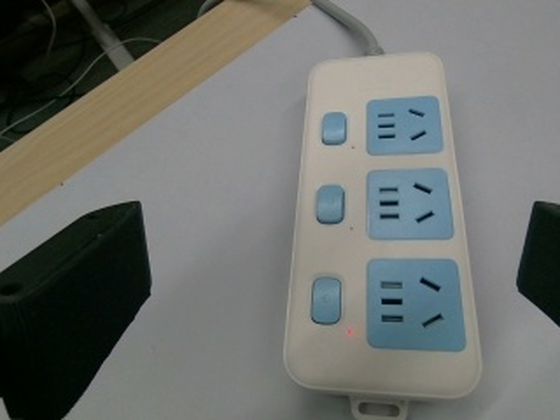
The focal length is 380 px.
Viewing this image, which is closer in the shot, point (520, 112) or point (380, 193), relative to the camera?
point (380, 193)

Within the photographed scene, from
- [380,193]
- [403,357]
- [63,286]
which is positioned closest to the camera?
[63,286]

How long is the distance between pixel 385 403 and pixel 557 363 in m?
0.070

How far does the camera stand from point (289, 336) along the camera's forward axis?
0.146 m

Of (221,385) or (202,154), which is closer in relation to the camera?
(221,385)

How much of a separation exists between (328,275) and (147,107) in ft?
0.731

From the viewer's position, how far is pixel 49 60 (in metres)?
1.416

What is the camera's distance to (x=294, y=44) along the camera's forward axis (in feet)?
0.879

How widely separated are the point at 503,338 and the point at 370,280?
2.48 inches

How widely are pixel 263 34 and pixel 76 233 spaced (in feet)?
0.919

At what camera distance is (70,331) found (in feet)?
0.223

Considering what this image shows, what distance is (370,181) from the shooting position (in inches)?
6.65

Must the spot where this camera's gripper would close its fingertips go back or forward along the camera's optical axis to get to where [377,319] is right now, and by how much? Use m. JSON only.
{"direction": "forward", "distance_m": 0.028}

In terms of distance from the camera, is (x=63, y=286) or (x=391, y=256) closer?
(x=63, y=286)

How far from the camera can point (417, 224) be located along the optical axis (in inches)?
6.05

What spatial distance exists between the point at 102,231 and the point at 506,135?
0.201m

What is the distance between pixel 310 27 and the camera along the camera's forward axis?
27.3 cm

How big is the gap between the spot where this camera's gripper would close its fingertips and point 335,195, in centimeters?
5.9

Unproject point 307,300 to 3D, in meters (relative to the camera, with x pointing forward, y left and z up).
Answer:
(0.151, -0.011, -0.036)

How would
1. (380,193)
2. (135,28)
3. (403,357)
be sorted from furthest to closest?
(135,28) > (380,193) > (403,357)

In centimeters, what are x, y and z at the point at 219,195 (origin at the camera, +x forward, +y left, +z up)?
(22.2, 3.4, 0.8)

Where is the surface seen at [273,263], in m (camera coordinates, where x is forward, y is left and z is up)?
(0.193, 0.003, -0.027)

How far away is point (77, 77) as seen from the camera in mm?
1345

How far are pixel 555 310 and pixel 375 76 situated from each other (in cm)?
15.1

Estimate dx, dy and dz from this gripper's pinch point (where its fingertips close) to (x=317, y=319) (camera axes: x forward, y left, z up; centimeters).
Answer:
(3.4, 0.3, -3.5)

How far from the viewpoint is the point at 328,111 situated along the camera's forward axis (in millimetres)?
194

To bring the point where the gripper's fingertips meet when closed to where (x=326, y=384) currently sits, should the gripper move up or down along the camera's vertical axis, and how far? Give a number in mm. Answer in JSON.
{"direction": "down", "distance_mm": 55}
